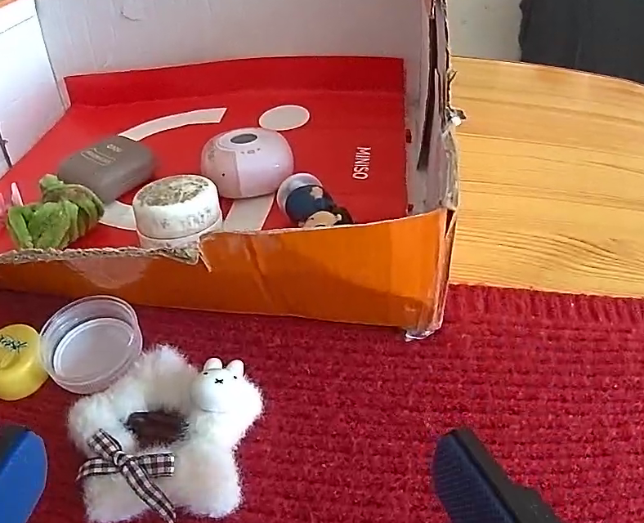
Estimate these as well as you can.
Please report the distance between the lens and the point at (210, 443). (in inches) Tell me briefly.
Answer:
I'd say 5.2 inches.
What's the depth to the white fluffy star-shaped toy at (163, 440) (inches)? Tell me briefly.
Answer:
Around 5.3 inches.
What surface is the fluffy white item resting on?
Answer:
It is resting on a red woven cloth or mat.
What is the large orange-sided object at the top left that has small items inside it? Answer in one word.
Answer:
Box
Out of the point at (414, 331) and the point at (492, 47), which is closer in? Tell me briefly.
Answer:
It looks like the point at (414, 331) is nearer.
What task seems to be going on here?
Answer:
Sorting small items into a box
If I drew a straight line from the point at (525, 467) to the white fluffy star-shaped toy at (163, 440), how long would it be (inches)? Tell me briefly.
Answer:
Roughly 4.4 inches in a straight line.
